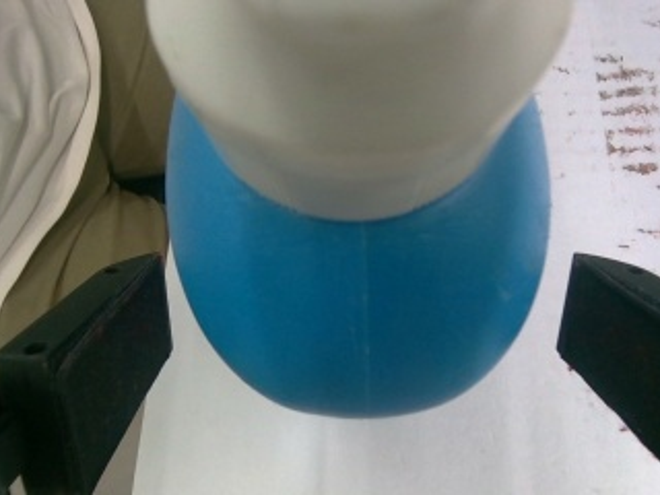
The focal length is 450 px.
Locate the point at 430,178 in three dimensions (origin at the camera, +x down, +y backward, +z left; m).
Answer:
(-0.006, -0.038, -0.008)

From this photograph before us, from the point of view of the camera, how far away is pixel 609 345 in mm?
83

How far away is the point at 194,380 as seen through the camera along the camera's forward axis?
21.2 cm

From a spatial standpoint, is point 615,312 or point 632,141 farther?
point 632,141

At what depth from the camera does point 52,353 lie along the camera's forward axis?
0.197 feet

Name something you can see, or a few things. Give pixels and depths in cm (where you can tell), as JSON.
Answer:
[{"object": "cap", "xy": [359, 93]}, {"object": "bottle", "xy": [359, 310], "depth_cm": 4.8}]

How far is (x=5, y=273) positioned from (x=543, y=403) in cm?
34.4

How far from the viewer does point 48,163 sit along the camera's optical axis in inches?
13.03

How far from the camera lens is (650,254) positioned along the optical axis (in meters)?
0.220

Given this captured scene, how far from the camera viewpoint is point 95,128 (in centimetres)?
37.3

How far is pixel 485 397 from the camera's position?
0.205 m

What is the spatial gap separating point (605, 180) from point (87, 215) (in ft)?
1.165

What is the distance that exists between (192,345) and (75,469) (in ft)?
0.520

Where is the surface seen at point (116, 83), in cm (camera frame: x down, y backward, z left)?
(-14.3, -38.4, 18.6)

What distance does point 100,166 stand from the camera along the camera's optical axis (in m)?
0.379

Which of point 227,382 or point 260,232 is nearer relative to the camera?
point 260,232

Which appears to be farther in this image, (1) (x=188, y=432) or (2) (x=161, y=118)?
(2) (x=161, y=118)

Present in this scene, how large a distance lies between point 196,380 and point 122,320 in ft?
0.487
